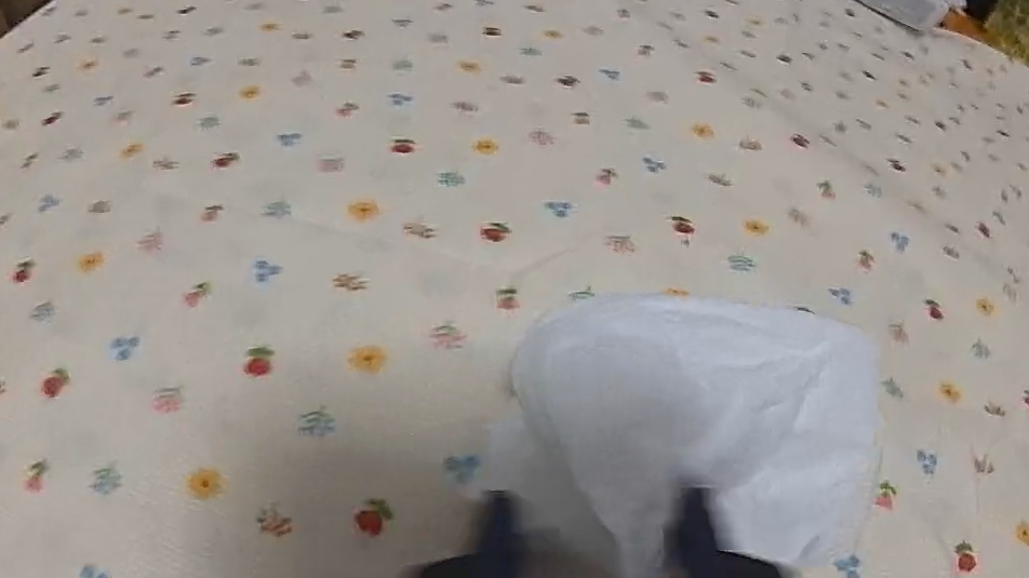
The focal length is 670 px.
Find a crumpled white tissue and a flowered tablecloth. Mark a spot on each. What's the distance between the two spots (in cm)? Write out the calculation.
Crumpled white tissue: at (693, 430), depth ≈ 12.0 cm
Flowered tablecloth: at (379, 171), depth ≈ 18.4 cm
Difference across the image ≈ 10.5 cm
Depth difference = 18.4 − 12.0 = 6.4 cm
Total distance = √(difference across the image² + depth difference²) = √(10.5² + 6.4²) = 12.3 cm
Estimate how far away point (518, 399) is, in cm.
13.4
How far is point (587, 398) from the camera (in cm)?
12.3
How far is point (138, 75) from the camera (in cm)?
19.4
